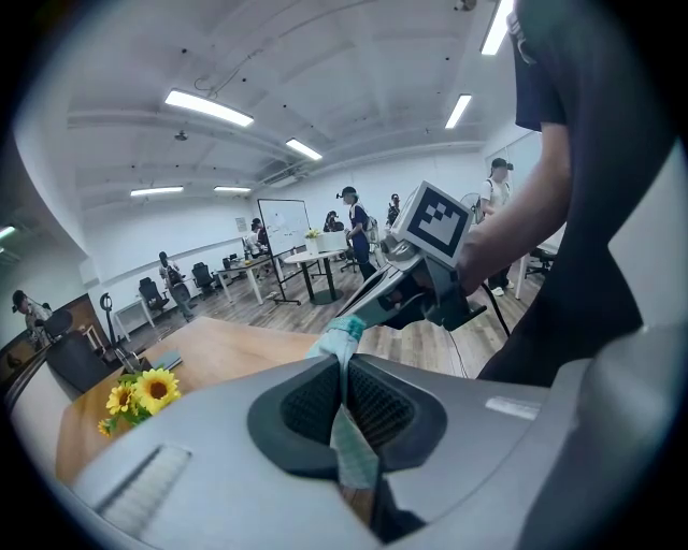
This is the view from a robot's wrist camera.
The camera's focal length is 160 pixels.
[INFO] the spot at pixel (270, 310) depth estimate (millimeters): 2519
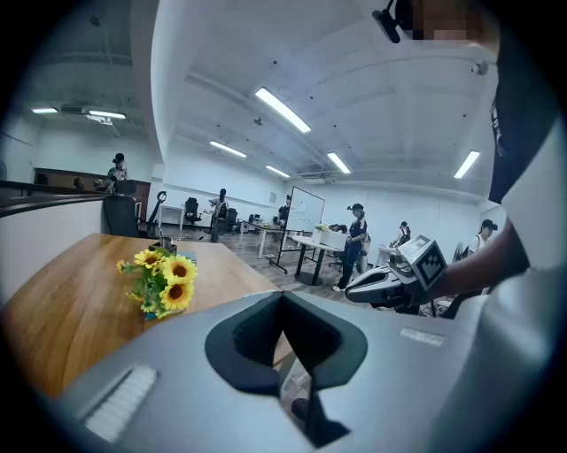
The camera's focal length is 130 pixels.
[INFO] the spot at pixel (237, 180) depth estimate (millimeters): 5227
